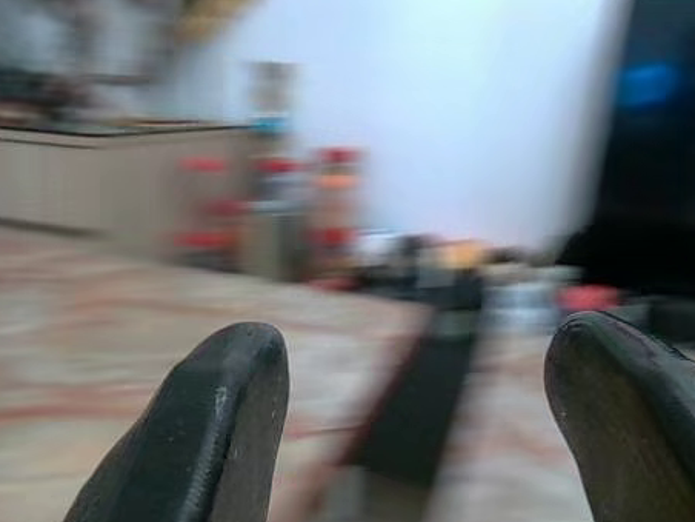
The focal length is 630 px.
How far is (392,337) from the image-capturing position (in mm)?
766

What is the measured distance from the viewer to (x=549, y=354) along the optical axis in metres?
0.11

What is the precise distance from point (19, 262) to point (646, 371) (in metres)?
0.98

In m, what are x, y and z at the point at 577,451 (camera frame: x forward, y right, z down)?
(0.093, 0.036, 0.029)

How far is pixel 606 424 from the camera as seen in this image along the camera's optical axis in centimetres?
8.1

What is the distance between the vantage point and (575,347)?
0.09 meters

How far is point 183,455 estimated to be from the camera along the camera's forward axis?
0.06 metres

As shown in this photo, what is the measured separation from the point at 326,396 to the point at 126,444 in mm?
516

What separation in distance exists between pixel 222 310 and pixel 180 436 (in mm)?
755

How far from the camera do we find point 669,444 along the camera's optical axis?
65mm

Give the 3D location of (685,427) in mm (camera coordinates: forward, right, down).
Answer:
(64, 36, 18)

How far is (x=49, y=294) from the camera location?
2.656ft

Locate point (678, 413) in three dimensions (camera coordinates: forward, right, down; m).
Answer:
(0.066, 0.037, 0.017)

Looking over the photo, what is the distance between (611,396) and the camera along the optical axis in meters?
0.08

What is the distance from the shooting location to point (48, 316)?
761mm
